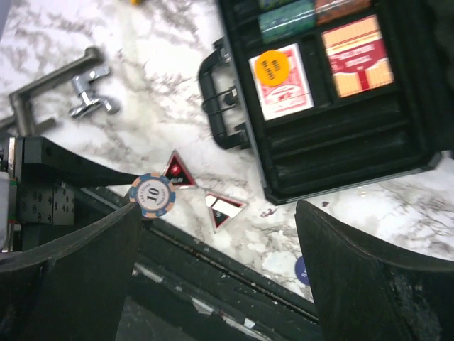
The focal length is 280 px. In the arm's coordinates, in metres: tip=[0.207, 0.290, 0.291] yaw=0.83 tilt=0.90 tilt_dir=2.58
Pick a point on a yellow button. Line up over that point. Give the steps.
Yellow button: pixel (272, 64)
Going straight down, the gripper lands at: (263, 188)
Gap right in the picture ~ 0.014 m
Gap up in the picture ~ 0.170 m
Picture right, in the arm's axes = (cos(yaw), sin(yaw)) = (cos(0.83), sin(0.83)) = (0.675, 0.738)
Picture up, in the arm's axes = (-sin(yaw), cos(yaw)) = (-0.738, 0.675)
Move = gap right * picture right + gap up * picture up = 0.014 * (0.675, 0.738) + 0.170 * (-0.738, 0.675) = (-0.116, 0.125) m
Goal = tip + move = (0.207, 0.290) + (-0.116, 0.125) = (0.091, 0.415) m
Length of the move = sqrt((-0.116)**2 + 0.125**2) = 0.171 m
Already lined up (within 0.02 m)? 0.171 >= 0.02, so no
